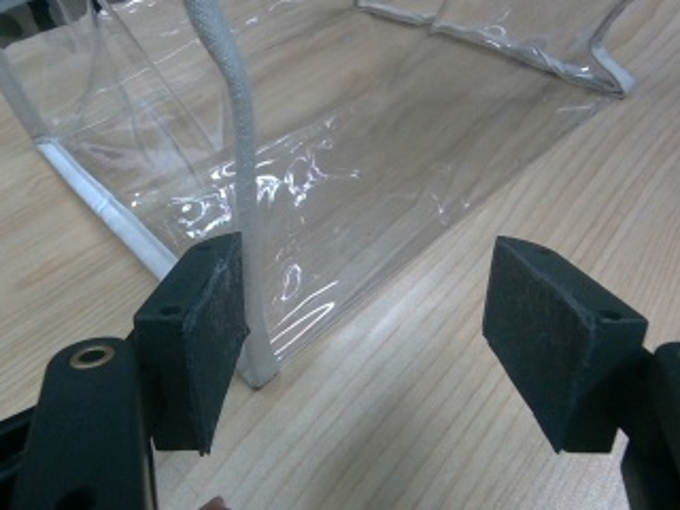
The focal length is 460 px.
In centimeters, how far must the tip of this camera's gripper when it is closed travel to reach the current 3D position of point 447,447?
5.9

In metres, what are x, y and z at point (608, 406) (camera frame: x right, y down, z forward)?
(0.043, 0.024, 0.074)

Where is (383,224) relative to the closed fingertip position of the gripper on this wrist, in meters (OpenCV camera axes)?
(0.012, -0.021, 0.084)

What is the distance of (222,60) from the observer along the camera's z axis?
0.082 meters

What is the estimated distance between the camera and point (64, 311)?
176 millimetres

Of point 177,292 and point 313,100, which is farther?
point 313,100

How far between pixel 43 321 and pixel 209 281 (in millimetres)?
131

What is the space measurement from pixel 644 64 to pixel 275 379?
27.5 cm

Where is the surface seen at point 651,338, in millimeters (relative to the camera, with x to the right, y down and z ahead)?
(103, 28, 155)

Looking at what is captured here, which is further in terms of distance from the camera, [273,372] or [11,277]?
[11,277]

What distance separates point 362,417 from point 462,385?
34mm

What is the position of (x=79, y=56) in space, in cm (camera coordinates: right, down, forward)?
(-18.9, -14.4, 32.6)

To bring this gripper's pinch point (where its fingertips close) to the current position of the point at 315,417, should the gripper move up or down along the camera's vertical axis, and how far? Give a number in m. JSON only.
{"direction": "down", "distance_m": 0.043}

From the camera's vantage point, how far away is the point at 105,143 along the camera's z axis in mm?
249

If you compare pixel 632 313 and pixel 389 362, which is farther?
pixel 389 362

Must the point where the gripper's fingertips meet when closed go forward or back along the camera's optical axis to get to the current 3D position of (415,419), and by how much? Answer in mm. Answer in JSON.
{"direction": "forward", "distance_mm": 28}

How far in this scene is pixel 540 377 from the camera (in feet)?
0.276

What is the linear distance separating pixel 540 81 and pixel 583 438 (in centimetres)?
23.9

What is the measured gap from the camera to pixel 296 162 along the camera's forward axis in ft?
0.749

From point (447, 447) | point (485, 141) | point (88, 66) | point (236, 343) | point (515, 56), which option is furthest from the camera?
point (88, 66)

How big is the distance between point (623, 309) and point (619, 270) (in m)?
0.119

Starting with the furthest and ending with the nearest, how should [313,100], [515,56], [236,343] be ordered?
1. [515,56]
2. [313,100]
3. [236,343]

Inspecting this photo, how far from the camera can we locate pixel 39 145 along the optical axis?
246mm

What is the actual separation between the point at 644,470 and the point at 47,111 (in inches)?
12.93

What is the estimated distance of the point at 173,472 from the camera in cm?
13.5

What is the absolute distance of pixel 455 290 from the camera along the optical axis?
0.173 meters

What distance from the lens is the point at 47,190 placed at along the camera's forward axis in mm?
226
